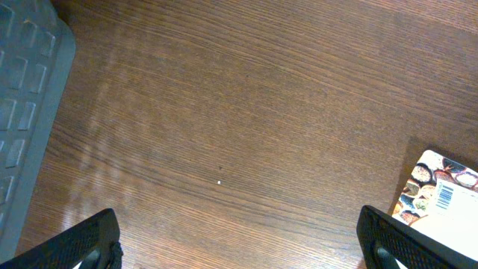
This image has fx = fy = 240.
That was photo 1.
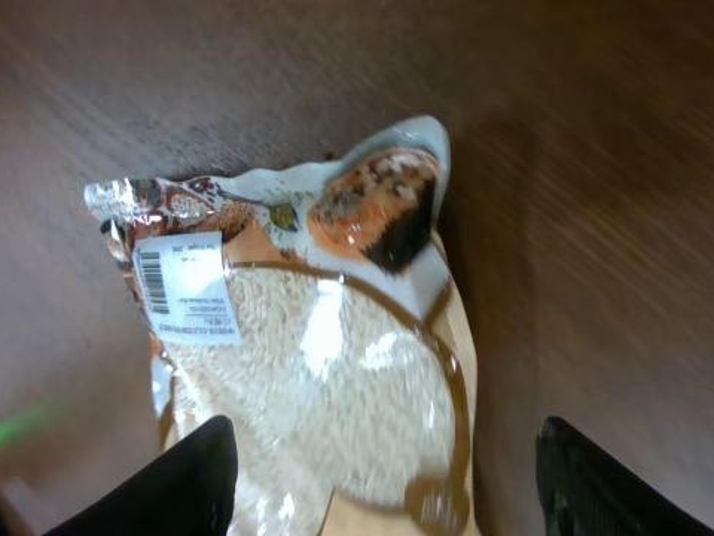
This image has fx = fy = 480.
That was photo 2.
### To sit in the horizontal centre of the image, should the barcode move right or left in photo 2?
Right

